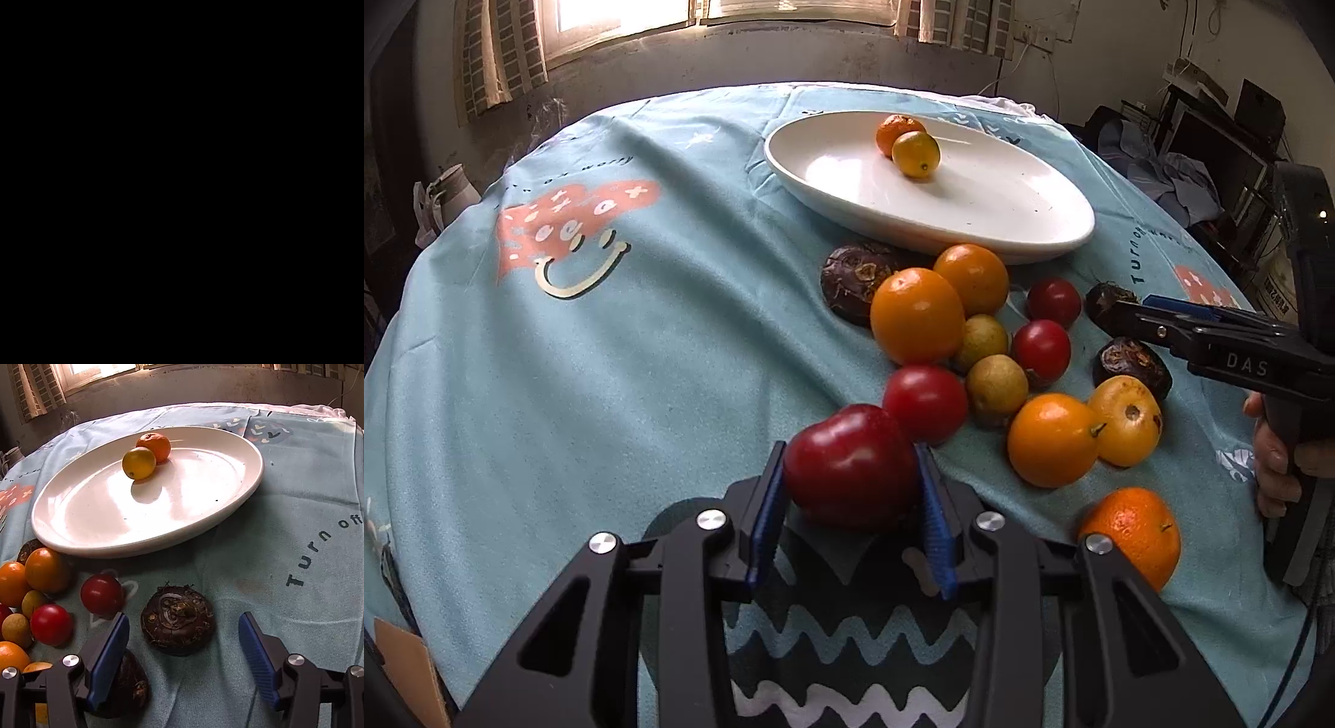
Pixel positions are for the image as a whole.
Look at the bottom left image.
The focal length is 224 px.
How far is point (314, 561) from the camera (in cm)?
13.7
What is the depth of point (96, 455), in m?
0.285
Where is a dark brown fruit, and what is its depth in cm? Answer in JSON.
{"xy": [176, 626], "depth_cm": 11.5}
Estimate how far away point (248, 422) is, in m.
0.282
